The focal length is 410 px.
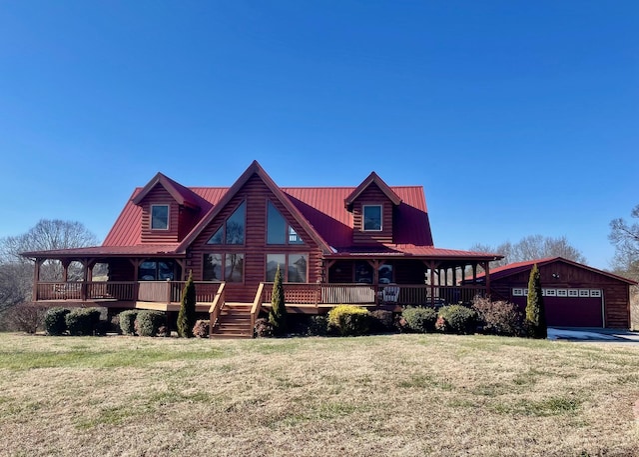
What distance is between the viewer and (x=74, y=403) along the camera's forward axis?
7.03 meters

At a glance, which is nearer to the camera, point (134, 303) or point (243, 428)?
point (243, 428)

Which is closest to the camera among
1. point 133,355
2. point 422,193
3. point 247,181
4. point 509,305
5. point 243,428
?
point 243,428

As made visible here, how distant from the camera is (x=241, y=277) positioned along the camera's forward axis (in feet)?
61.8

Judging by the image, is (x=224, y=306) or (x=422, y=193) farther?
(x=422, y=193)

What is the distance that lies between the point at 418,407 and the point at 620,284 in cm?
2107

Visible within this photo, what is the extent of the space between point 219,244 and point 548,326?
58.1 feet

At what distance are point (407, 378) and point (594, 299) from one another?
1902cm

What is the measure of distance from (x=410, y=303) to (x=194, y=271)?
32.3 ft

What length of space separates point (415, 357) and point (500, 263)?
67413 millimetres

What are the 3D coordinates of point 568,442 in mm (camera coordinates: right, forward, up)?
(3321, 5484, -2848)

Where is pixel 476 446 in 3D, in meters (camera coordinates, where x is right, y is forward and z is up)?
(2.05, 5.38, -2.84)

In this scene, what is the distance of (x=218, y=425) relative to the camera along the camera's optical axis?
19.9ft

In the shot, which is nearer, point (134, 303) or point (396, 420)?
point (396, 420)

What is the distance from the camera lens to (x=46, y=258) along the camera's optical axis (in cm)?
1909

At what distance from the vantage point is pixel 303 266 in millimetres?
18781

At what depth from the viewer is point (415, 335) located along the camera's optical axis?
49.0ft

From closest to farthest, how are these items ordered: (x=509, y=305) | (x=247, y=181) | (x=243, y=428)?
(x=243, y=428)
(x=509, y=305)
(x=247, y=181)

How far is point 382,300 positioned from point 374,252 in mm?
2291

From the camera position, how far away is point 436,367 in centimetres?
932

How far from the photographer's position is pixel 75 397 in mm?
7324

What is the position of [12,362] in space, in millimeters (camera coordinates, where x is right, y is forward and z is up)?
(-7748, 10383, -3377)

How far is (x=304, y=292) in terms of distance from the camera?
17.6 metres
